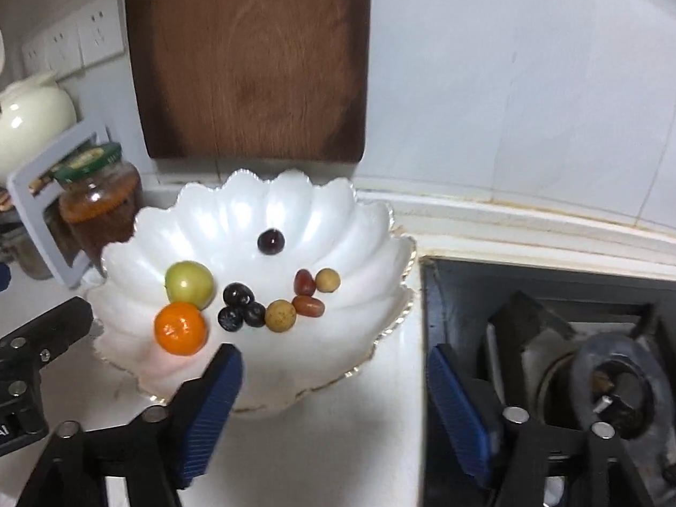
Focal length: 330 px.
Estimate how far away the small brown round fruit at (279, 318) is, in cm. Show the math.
Physical size ≈ 2.7 cm
Endpoints: (276, 332), (284, 300)
Size in pixels = √((284 - 276)² + (332 - 300)²) = 33 px
Distance = focal length · physical size / size in pixels = 330 · 2.7 / 33 = 27.0 cm
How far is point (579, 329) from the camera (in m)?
0.21
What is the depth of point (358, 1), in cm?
22.2
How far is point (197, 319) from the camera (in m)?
0.25
